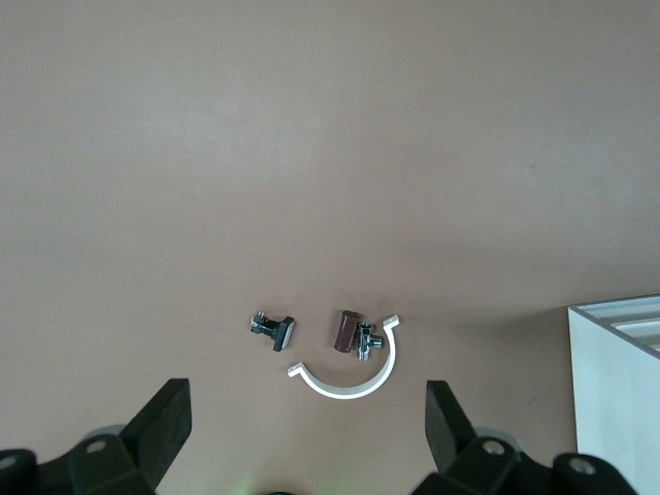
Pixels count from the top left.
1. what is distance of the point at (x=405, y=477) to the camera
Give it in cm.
About 69.7 centimetres.
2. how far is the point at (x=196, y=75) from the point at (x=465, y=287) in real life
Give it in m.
Around 0.525 metres, point to point.
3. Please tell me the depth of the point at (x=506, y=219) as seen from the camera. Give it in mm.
It's about 613 millimetres away.
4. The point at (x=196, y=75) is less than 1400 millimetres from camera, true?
yes
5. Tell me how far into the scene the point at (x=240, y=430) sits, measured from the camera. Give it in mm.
Somewhere near 694 millimetres.
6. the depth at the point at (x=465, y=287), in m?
About 0.635 metres.
